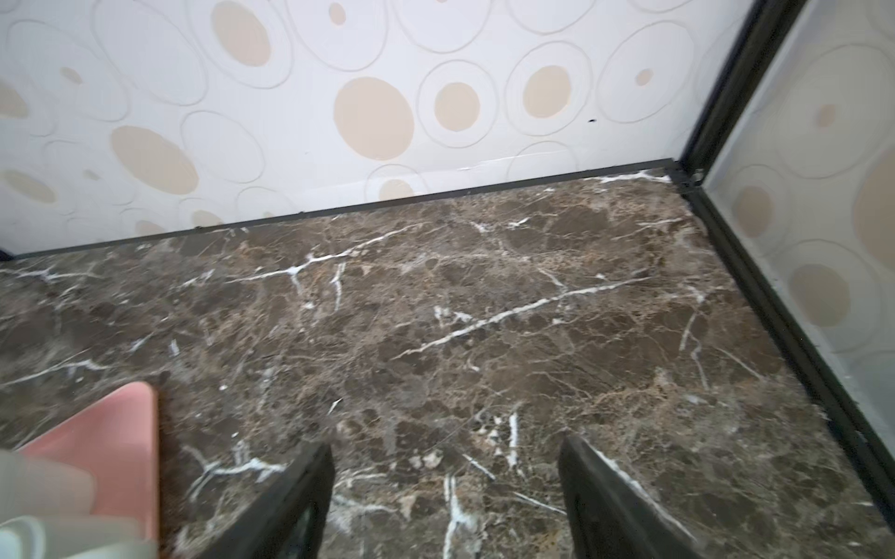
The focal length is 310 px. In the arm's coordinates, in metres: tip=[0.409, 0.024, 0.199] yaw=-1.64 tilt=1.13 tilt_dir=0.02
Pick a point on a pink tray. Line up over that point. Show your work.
Pink tray: at (107, 439)
Going straight down, the gripper lands at: (486, 501)
Error right in the image ≈ -0.392 m
Error up in the image ≈ 0.056 m
Image right, in the arm's axes = (cos(yaw), sin(yaw)) = (cos(-1.64), sin(-1.64)) = (-0.069, -0.998)
Image up, in the arm's axes = (-sin(yaw), cos(yaw)) = (0.998, -0.069)
Move = error right * image right + error up * image up = -0.392 * (-0.069, -0.998) + 0.056 * (0.998, -0.069) = (0.083, 0.387) m
Target = tip + move = (0.409, 0.024) + (0.083, 0.387) = (0.492, 0.411) m
Length of the move = sqrt(0.083^2 + 0.387^2) = 0.396 m
Lined up before moving (within 0.02 m)? 0.396 >= 0.02, so no
